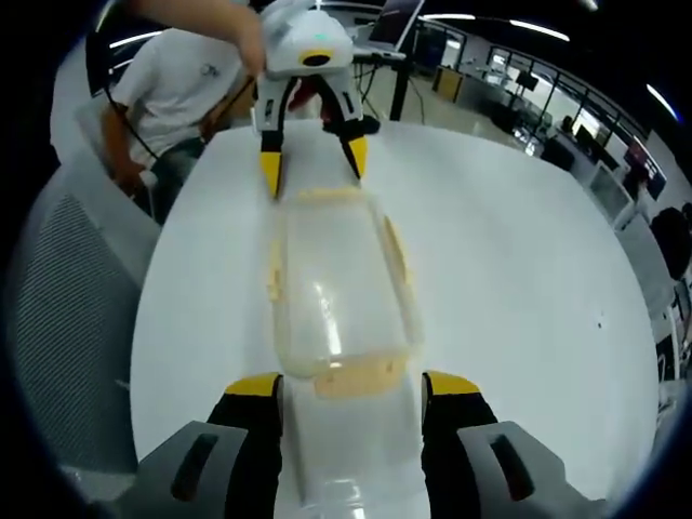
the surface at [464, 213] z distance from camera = 26 cm.
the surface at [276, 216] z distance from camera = 23 cm.
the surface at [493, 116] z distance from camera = 308 cm.
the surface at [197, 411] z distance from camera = 12 cm.
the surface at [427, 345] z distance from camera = 17 cm.
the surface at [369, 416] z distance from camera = 14 cm.
